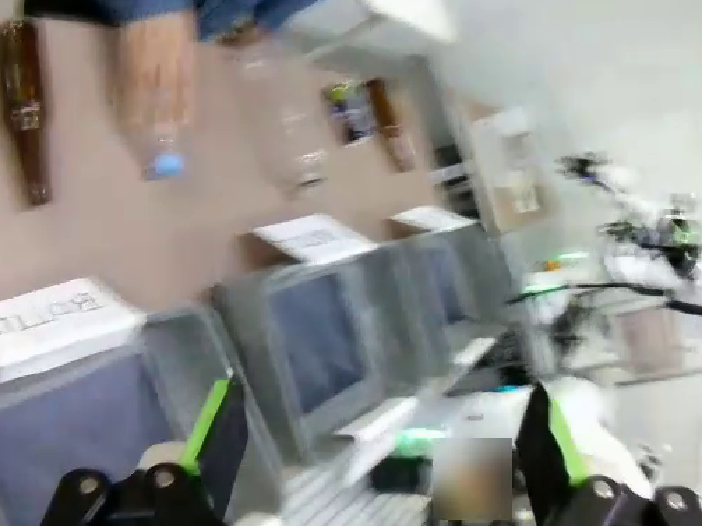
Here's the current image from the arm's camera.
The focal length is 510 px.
Is distance camera to the blurred black can seen at 351,112 smaller than 0.4 metres? Reply YES or NO.
Answer:
NO
Determine whether the spot at 611,378 is positioned farther from the camera than the spot at 455,3. Reply YES or NO.
Answer:
NO
How much is the distance from the blurred black can seen at 351,112 to the spot at 532,300 in m?
Answer:
approximately 1.42 metres
From the spot at 127,420, how far is the spot at 468,7 in m?
Answer:
approximately 3.44 metres
the depth at the spot at 63,466 in m?
Answer:
approximately 0.38 metres
distance camera the spot at 127,420
Give it in m.
Answer:
approximately 0.45 metres
